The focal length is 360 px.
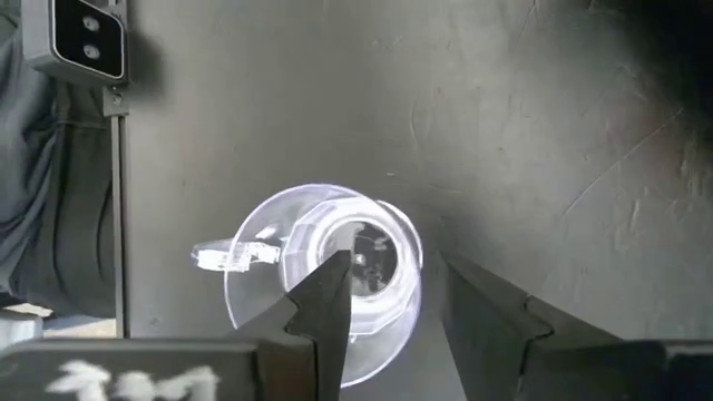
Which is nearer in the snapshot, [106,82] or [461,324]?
[461,324]

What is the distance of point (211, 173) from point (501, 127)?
0.175 metres

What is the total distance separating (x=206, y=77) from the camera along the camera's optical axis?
0.761 feet

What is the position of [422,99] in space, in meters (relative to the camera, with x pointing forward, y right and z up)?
(0.199, 0.035, 0.057)

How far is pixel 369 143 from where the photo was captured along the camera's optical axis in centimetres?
20.5

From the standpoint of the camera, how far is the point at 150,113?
0.242m

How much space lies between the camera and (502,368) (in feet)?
0.216

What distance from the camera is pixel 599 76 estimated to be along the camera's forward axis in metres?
0.178

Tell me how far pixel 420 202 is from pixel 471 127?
48mm

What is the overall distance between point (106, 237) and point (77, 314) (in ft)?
0.509

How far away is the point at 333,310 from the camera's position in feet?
0.234

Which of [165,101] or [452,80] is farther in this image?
[165,101]

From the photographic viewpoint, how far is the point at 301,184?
21.4 centimetres

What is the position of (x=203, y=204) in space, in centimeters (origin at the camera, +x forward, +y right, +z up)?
(23.0, -9.9, -0.1)

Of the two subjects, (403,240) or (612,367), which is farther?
(403,240)

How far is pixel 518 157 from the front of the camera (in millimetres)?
187

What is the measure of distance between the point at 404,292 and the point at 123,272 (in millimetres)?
196

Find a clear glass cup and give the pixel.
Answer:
(299, 252)
